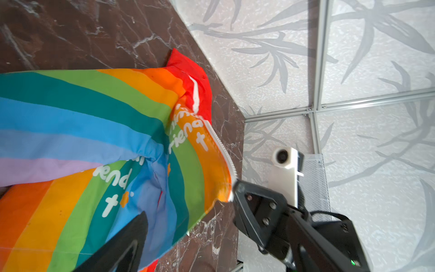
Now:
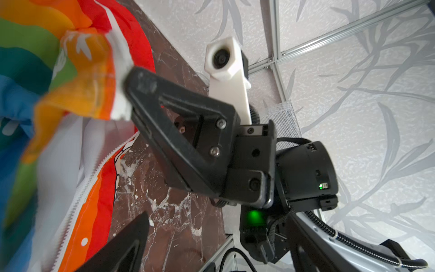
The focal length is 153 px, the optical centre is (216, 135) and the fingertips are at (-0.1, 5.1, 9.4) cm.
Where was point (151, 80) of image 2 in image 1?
[242, 186]
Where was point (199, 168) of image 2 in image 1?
[256, 230]
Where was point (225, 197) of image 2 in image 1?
[267, 249]
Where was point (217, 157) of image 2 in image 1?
[266, 225]
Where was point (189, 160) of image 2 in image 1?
[252, 224]
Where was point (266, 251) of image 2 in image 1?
out of view
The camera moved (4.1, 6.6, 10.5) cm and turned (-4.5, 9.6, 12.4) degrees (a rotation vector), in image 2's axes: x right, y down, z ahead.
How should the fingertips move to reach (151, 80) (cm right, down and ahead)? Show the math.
Match in image 1: (242, 186)
Lens distortion: small, but non-square pixels can throw off triangulation
Depth by eye ≈ 7.4 cm
Right of the camera ≈ -3.2 cm
Down from the camera ≈ -2.5 cm
Offset = (right, down, depth) - fingertips = (-3.2, -2.5, 7.4) - (-0.1, 5.1, 9.4) = (-3.1, -7.6, -2.0) cm
Between the fingers? no
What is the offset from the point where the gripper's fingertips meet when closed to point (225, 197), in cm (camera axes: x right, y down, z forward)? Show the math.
Match in image 1: (267, 249)
Lens distortion: small, but non-square pixels can throw off triangulation
Depth by eye ≈ 10.1 cm
Right of the camera ≈ 0.6 cm
Down from the camera ≈ 3.8 cm
Offset = (right, down, depth) - fingertips = (0.6, 3.8, 10.1) - (-0.1, 5.1, 9.4) = (0.7, -1.3, 0.7) cm
Between the fingers? maybe
